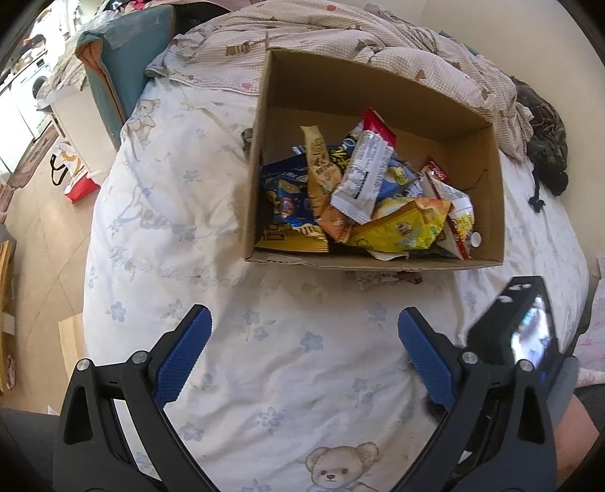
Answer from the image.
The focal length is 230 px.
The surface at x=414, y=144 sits 28.4 centimeters from the camera.
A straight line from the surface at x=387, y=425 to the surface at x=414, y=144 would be 35.4 centimeters long.
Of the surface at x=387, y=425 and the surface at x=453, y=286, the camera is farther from the surface at x=453, y=286.
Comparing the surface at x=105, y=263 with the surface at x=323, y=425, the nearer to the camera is the surface at x=323, y=425.
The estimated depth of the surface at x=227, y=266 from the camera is 22.1 centimeters.
